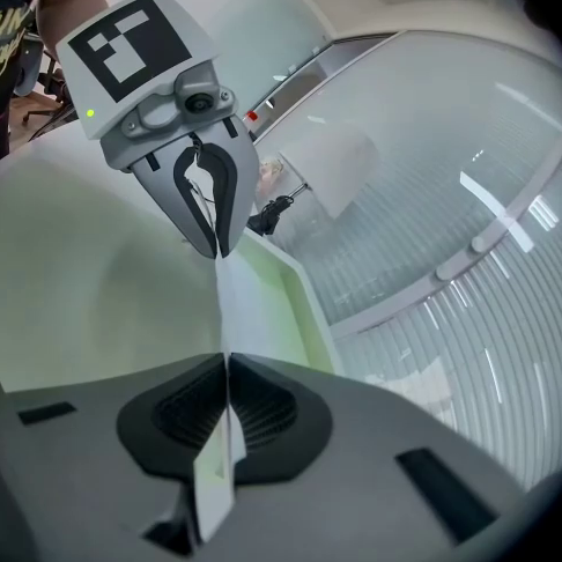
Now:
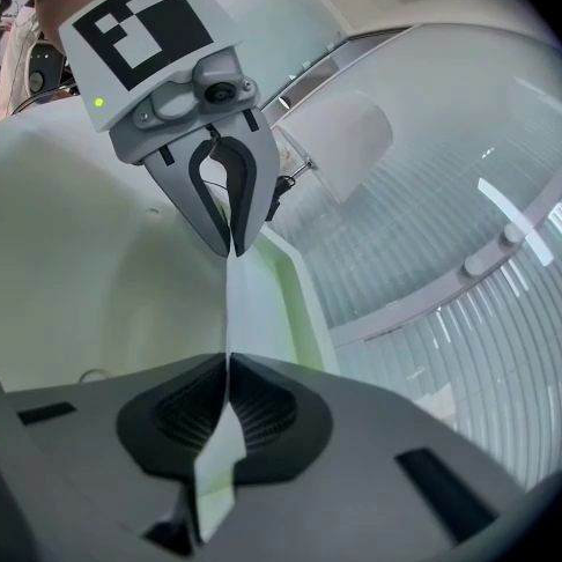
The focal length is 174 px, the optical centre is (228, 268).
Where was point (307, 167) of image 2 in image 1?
[304, 187]
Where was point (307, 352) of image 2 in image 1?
[315, 352]
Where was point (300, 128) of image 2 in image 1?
[299, 154]
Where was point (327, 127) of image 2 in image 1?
[323, 153]
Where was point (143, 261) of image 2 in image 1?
[184, 290]
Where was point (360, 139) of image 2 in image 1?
[350, 161]
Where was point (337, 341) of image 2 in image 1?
[335, 336]
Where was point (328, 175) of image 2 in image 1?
[324, 196]
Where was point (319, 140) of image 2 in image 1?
[316, 166]
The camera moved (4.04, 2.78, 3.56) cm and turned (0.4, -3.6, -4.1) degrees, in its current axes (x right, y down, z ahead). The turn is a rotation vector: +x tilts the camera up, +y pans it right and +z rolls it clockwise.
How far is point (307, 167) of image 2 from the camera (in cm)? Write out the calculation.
Match in image 1: (304, 187)
Lens distortion: too large to triangulate
Estimated depth ≈ 28.0 cm
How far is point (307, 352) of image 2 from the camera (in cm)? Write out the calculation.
Match in image 1: (315, 352)
Lens distortion: too large to triangulate
Estimated depth ≈ 19.4 cm
